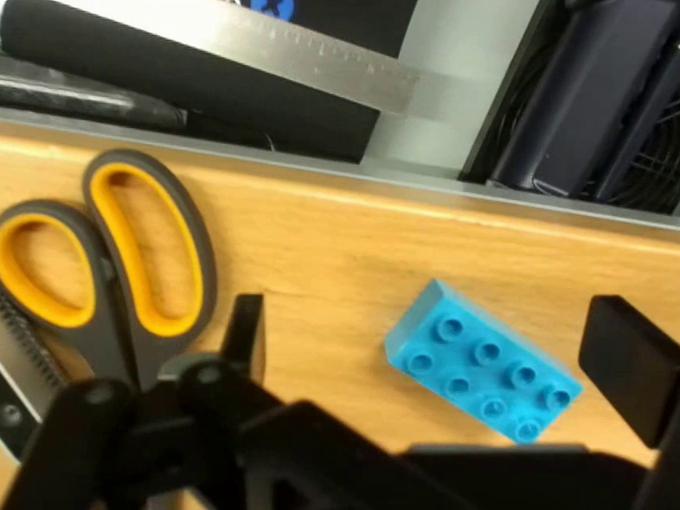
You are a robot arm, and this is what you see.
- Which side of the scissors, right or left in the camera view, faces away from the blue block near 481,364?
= left
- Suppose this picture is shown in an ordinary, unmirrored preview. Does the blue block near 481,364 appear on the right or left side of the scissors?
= right
